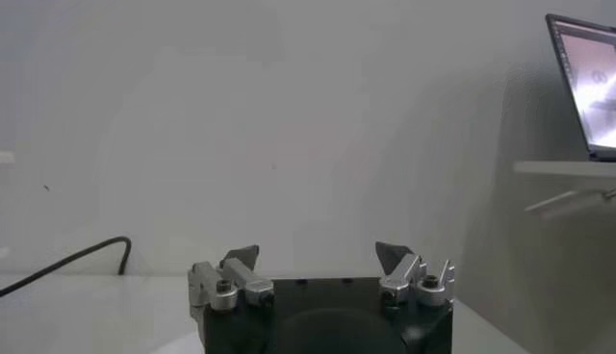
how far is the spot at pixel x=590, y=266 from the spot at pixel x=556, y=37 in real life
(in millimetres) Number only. 443
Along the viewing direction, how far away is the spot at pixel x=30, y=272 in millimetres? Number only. 472
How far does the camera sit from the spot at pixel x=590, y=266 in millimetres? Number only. 618
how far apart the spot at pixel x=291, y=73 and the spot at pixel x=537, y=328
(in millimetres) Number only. 670
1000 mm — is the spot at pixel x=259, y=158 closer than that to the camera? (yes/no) Yes.
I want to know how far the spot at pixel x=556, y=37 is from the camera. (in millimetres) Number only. 483
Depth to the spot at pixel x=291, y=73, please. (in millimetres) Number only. 506
